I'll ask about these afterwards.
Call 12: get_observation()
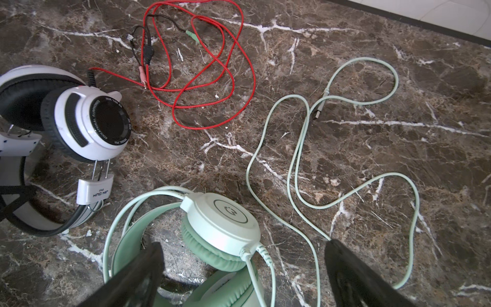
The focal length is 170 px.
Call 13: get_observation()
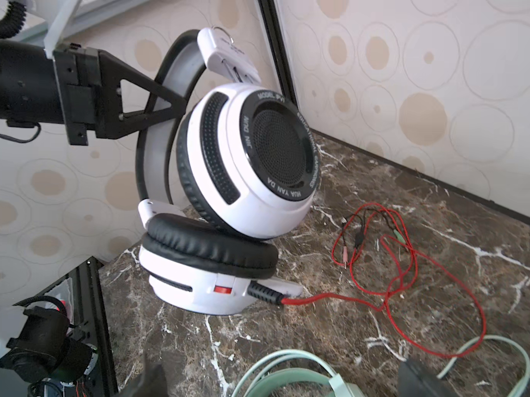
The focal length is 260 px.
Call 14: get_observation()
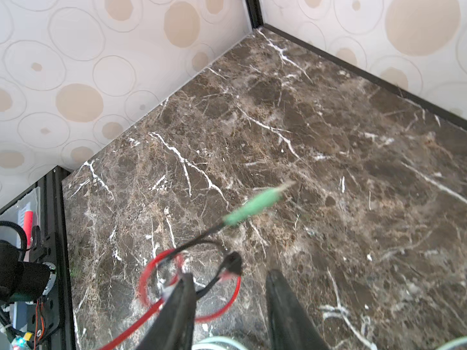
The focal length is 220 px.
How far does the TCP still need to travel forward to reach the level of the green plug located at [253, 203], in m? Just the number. 0.25
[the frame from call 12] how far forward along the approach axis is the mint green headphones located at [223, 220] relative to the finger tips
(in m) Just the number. 0.08
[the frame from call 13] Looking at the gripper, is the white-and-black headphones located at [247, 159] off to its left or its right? left
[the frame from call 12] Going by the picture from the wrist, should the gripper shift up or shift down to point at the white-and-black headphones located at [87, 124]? up
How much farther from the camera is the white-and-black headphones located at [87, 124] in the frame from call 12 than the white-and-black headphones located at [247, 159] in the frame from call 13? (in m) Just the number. 0.05
